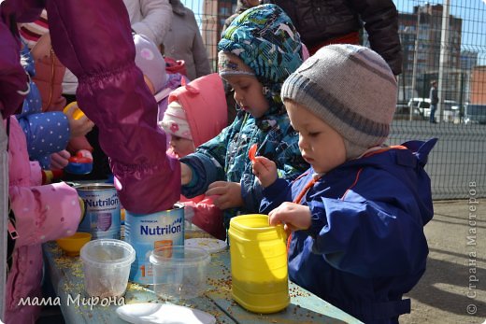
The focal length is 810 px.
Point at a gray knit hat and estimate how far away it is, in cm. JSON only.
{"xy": [347, 93], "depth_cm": 134.2}
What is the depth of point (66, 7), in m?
1.15
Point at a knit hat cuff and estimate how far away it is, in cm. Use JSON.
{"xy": [335, 112], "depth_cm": 134.1}
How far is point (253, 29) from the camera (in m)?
1.67
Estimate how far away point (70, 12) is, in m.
1.15
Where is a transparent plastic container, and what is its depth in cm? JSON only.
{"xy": [179, 272], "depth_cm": 121.3}
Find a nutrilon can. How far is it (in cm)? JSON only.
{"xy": [152, 238], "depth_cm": 124.5}
